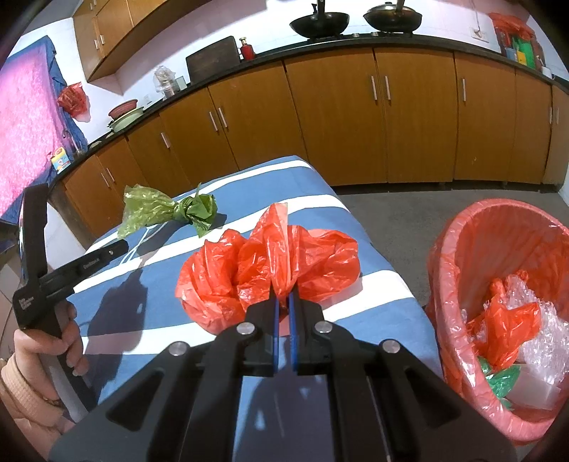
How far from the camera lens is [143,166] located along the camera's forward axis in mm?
1255

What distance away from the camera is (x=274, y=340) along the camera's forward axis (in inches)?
3.00

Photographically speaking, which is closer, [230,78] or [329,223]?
[329,223]

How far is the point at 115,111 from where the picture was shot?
4.039 ft

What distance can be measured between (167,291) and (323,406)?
0.191 m

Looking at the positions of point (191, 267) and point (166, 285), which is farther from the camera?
point (166, 285)

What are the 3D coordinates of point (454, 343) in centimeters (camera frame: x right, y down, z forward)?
(11.1, 7.2, 9.5)

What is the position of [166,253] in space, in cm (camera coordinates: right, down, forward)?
(-15.8, 2.8, 26.5)

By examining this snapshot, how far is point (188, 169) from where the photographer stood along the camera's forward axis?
1.201m

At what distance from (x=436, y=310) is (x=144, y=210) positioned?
349mm

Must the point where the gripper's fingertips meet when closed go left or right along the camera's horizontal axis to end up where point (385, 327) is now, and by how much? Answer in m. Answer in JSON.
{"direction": "right", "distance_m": 0.068}

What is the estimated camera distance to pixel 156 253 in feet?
0.895

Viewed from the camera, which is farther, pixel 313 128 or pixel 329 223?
pixel 313 128

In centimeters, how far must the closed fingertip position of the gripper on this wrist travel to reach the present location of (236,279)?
3.2

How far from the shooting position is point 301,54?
67.2cm

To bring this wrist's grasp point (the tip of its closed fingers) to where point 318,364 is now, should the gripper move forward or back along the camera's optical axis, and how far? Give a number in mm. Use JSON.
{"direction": "back", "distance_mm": 65}

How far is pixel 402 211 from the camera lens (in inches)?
35.98

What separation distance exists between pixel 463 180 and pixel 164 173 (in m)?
1.849

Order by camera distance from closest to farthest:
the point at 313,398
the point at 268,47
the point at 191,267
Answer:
the point at 313,398 → the point at 191,267 → the point at 268,47

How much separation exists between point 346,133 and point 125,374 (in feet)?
3.408

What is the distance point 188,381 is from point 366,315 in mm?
123

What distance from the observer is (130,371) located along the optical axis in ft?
0.449

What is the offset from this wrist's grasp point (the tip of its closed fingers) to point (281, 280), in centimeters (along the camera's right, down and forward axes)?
(-0.2, -1.2, -2.0)

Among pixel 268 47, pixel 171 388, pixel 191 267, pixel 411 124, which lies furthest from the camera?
pixel 268 47

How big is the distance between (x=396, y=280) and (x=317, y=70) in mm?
899

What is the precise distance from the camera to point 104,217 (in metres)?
1.025

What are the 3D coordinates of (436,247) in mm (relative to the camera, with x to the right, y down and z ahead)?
(158, 16, 186)
